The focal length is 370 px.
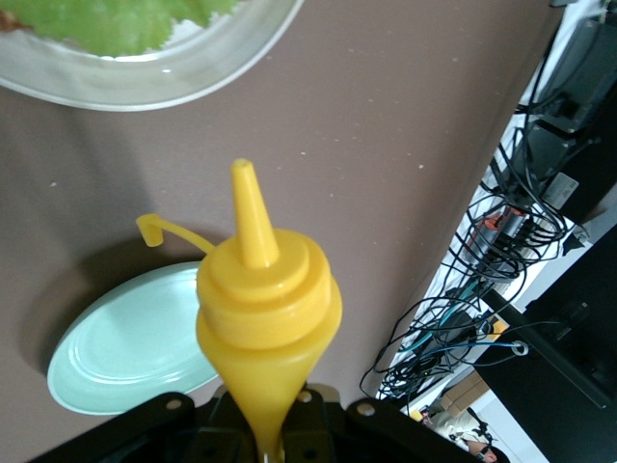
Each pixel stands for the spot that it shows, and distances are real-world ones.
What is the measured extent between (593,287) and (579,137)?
0.434 metres

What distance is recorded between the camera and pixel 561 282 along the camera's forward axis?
2.678ft

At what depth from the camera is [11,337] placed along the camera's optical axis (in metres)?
0.269

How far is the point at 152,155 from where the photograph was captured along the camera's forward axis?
24.5cm

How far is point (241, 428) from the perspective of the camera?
0.100 meters

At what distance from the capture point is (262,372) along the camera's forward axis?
9.2 cm

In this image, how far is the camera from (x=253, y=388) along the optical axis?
0.095m

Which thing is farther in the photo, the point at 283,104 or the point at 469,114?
the point at 469,114

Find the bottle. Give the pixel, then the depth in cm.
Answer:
[265,299], 8.9 cm

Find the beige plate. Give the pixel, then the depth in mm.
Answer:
(145, 91), 196 mm

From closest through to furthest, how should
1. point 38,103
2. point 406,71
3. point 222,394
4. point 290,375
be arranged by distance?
point 290,375
point 222,394
point 38,103
point 406,71

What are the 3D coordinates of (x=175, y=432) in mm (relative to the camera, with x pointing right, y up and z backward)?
(-38, -56, -103)

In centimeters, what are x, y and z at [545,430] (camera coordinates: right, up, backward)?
(58.1, -49.1, -91.7)

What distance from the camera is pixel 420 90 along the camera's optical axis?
1.139ft

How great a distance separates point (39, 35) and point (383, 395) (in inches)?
46.15

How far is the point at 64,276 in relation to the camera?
263 millimetres

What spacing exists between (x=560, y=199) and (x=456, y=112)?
0.855ft

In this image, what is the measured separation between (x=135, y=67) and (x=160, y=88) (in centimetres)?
1.6

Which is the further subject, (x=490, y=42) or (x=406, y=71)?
(x=490, y=42)
